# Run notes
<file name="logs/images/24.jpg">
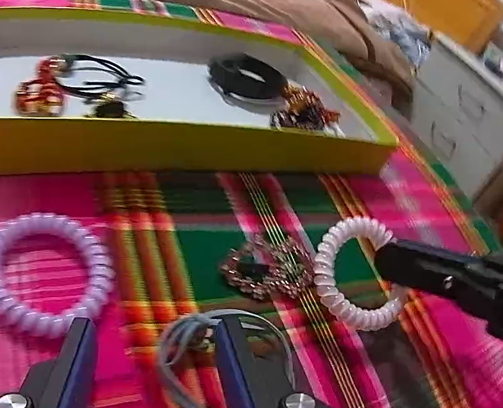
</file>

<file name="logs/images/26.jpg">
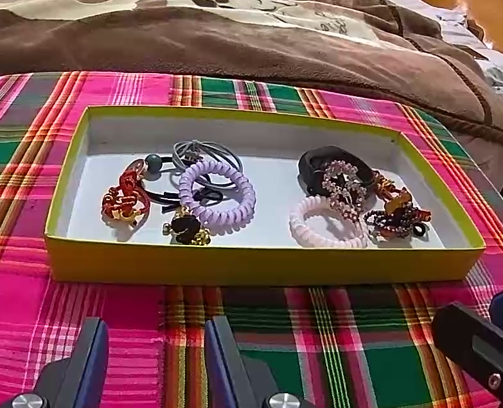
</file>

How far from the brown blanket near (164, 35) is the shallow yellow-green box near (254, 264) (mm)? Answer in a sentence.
The actual distance between the shallow yellow-green box near (254, 264) and the brown blanket near (164, 35) is close to 679 mm.
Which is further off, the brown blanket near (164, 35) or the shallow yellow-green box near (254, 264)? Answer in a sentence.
Of the two, the brown blanket near (164, 35) and the shallow yellow-green box near (254, 264), the farther is the brown blanket.
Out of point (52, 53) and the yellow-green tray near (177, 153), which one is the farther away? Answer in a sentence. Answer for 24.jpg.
Between point (52, 53) and the yellow-green tray near (177, 153), the greater distance from the camera belongs to point (52, 53).
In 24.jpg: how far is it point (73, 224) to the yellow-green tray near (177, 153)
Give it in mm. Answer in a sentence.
The distance from point (73, 224) to the yellow-green tray near (177, 153) is 69 mm.
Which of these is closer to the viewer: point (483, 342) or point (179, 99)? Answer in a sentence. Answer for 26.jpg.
Of point (483, 342) and point (179, 99), the one in front from the camera's view is point (483, 342).
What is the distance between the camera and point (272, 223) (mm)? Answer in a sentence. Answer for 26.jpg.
The z-distance from the camera to point (272, 223) is 264 mm.
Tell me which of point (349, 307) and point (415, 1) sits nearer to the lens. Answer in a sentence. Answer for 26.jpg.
From the camera's viewpoint, the closer of point (349, 307) and point (415, 1) is point (349, 307).
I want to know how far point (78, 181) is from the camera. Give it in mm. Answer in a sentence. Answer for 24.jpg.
From where the picture was taken, point (78, 181) is about 176 mm away.
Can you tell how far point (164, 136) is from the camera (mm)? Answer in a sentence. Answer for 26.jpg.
Along the camera's viewing axis, point (164, 136) is 310 mm out.
